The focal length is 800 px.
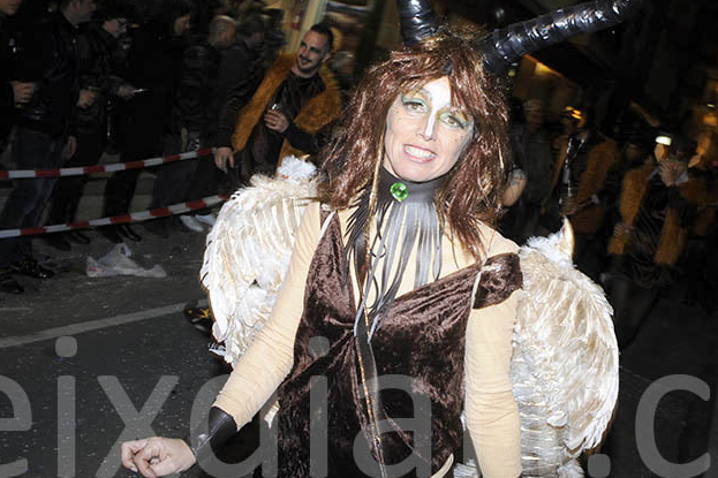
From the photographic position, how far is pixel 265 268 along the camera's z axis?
8.11 ft

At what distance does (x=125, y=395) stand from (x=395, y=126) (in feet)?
10.9

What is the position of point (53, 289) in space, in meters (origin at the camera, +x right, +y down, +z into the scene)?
(-2.28, 0.38, 6.16)

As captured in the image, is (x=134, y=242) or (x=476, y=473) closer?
(x=476, y=473)

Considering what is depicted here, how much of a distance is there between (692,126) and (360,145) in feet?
155

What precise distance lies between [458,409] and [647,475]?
398 centimetres

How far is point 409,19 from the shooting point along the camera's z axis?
2.06 metres

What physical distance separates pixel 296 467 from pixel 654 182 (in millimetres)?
6194

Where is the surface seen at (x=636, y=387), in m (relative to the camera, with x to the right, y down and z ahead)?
(2.51, 1.34, 7.08)

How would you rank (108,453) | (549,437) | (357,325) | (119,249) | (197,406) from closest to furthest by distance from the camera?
(357,325), (549,437), (108,453), (197,406), (119,249)

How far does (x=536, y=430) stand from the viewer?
2375 millimetres

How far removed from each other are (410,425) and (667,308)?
11.0 meters

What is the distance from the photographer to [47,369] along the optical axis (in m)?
4.80

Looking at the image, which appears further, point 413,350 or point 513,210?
point 513,210

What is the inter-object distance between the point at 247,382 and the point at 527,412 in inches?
33.6

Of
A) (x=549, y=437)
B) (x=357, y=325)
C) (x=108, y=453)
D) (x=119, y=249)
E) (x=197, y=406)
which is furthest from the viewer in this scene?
(x=119, y=249)

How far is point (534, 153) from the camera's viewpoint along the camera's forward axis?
9.86 m

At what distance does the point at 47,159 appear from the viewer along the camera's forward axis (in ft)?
20.7

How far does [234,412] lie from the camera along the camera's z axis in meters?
2.00

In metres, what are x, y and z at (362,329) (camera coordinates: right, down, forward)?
(0.01, 0.22, 1.94)

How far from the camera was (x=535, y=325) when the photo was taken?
7.29ft

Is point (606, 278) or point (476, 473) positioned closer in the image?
point (476, 473)

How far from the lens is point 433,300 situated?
193cm
